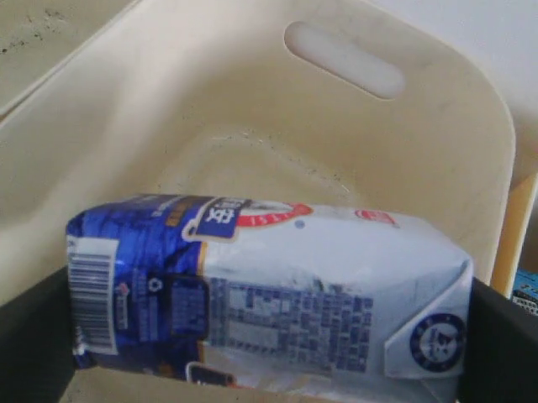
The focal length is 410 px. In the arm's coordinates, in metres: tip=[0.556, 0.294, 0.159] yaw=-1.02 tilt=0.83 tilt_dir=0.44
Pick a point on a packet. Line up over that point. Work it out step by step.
Packet: pixel (324, 301)
Spot straight below the gripper: (265, 294)
Offset right in the image ≈ 0.008 m
Offset up in the image ≈ -0.008 m
Image right, in the arm's axes = (cos(yaw), sin(yaw)) = (cos(-1.02), sin(-1.02)) = (0.523, -0.852)
Image up, in the arm's axes = (-sin(yaw), cos(yaw)) = (0.852, 0.523)
Move = offset right * image right + offset up * image up = 0.008 * (0.523, -0.852) + (-0.008) * (0.852, 0.523) = (-0.003, -0.011) m
Target = tip + move = (0.556, 0.294) + (-0.003, -0.011) = (0.553, 0.283) m
Distance to move = sqrt((-0.003)^2 + (-0.011)^2) = 0.011 m
Lined up to begin with (within 0.02 m)? 0.011 < 0.02, so yes
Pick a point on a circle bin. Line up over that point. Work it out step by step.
Circle bin: pixel (189, 98)
Spot straight below the gripper: (265, 294)
Offset right in the image ≈ -0.037 m
Offset up in the image ≈ 0.141 m
Image right, in the arm's axes = (cos(yaw), sin(yaw)) = (cos(-1.02), sin(-1.02)) = (0.523, -0.852)
Image up, in the arm's axes = (-sin(yaw), cos(yaw)) = (0.852, 0.523)
Move = offset right * image right + offset up * image up = -0.037 * (0.523, -0.852) + 0.141 * (0.852, 0.523) = (0.101, 0.105) m
Target = tip + move = (0.556, 0.294) + (0.101, 0.105) = (0.657, 0.399) m
Distance to move = sqrt(0.101^2 + 0.105^2) = 0.146 m
Lined up to begin with (within 0.02 m)? 0.146 >= 0.02, so no
